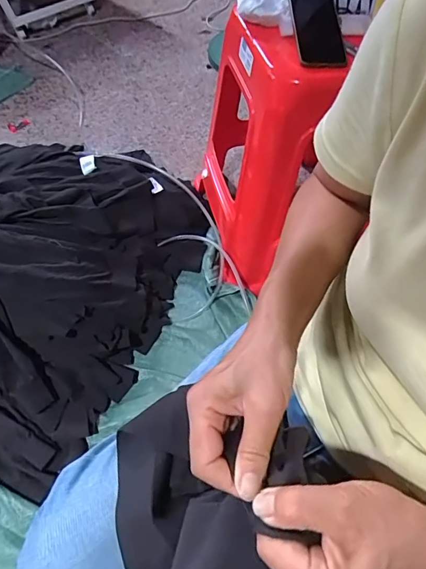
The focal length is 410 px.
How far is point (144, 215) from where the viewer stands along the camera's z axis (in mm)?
927

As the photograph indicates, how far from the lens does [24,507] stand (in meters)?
0.714

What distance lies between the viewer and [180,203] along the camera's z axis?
978 mm

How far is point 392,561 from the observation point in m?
0.240

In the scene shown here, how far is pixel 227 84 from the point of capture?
86.7 cm

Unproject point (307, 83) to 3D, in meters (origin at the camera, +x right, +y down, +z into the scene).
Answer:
(0.148, -0.316, 0.622)

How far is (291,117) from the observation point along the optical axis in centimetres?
65.0

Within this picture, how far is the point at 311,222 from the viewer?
1.229ft

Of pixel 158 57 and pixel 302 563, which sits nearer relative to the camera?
pixel 302 563

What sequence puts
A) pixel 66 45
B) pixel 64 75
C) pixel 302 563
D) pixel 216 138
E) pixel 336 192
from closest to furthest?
pixel 302 563
pixel 336 192
pixel 216 138
pixel 64 75
pixel 66 45

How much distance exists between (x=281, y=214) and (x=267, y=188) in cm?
6.6

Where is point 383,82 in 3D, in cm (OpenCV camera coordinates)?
(10.3, -12.2, 23.9)

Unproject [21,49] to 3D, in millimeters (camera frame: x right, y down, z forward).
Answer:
(-700, -864, 1481)

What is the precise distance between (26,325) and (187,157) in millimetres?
702

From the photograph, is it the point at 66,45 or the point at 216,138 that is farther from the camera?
the point at 66,45

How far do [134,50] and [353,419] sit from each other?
155.9cm

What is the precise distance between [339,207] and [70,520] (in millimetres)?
374

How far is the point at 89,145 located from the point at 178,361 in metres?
0.709

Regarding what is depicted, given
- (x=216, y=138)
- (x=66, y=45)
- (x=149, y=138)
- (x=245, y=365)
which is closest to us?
(x=245, y=365)

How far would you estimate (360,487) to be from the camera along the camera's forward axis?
0.844 feet

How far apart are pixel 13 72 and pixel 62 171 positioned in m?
0.769

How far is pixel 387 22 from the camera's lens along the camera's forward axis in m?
0.222

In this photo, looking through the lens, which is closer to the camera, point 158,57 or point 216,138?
point 216,138
